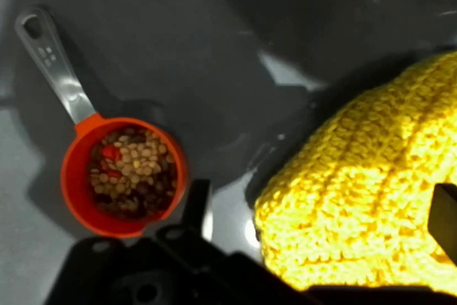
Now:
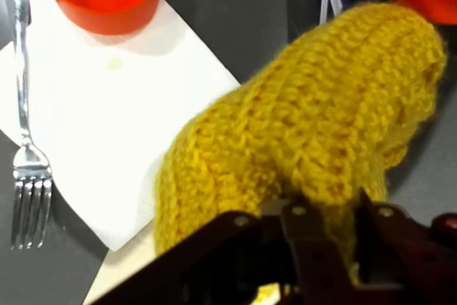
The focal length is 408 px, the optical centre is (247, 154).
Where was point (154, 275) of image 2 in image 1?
on the gripper
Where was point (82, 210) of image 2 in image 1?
out of view
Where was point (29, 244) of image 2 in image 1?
out of view
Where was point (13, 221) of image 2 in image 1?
out of view
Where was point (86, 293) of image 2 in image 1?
out of view
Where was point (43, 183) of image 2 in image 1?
out of view
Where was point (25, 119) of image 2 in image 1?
out of view
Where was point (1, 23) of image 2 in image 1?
out of view
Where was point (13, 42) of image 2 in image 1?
out of view
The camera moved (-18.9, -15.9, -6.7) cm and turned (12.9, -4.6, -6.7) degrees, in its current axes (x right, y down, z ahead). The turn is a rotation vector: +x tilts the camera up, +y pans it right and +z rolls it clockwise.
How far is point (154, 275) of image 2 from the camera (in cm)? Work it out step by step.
In image 1: it moves with the camera, so can't triangulate
Estimated depth: about 9.7 cm
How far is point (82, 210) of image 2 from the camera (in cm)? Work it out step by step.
In image 1: out of view, so can't triangulate
Estimated depth: about 30.2 cm
